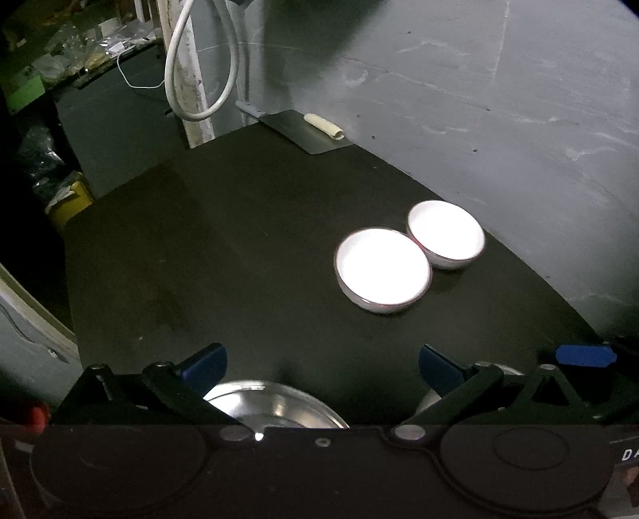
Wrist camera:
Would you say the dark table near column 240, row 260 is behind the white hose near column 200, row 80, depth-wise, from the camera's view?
nope
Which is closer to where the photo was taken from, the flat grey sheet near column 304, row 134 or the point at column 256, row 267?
That would be the point at column 256, row 267.
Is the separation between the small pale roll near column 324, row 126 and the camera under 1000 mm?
yep
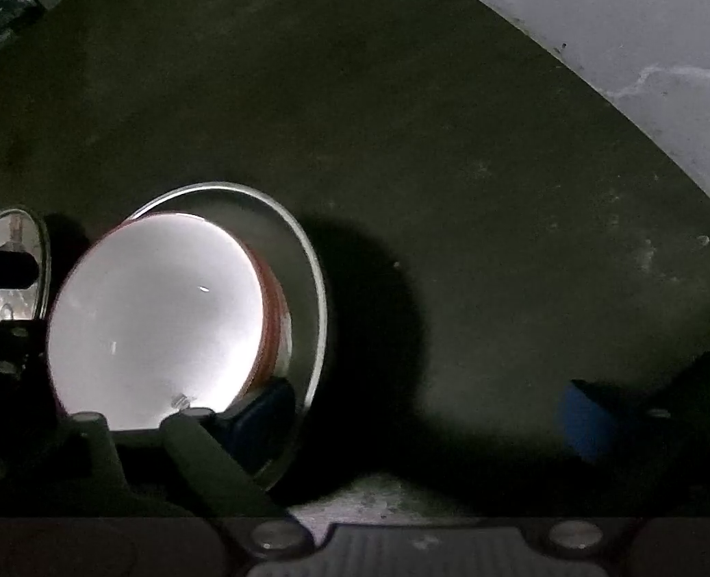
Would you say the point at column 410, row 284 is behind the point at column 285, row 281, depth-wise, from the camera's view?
yep
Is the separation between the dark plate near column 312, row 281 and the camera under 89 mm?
nope
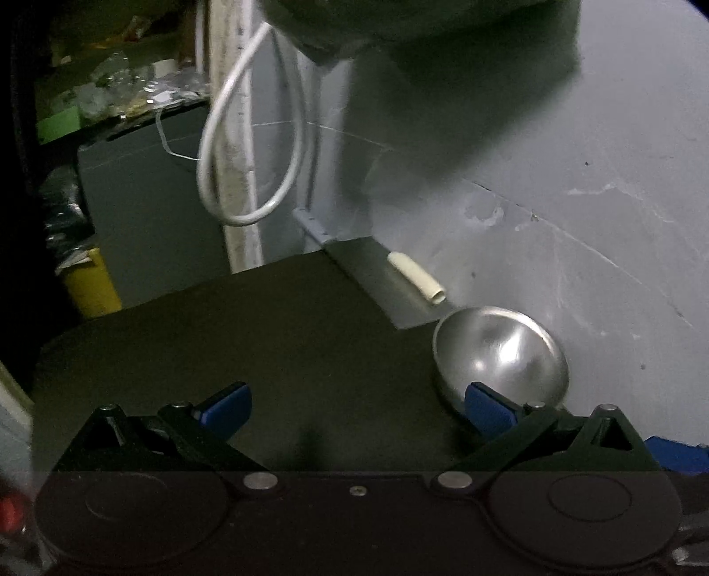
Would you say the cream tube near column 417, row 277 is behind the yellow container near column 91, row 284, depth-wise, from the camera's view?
nope
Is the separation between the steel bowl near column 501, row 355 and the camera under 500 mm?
yep
